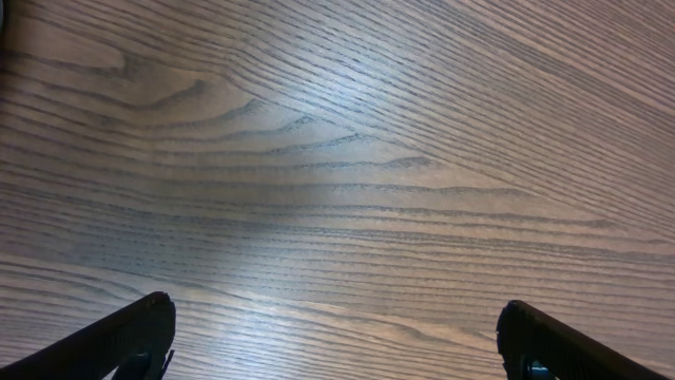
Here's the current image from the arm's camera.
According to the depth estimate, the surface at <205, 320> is twenty-two centimetres from the camera.
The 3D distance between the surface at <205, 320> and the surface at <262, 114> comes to fourteen centimetres.
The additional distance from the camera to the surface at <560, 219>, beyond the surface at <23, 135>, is ten centimetres.
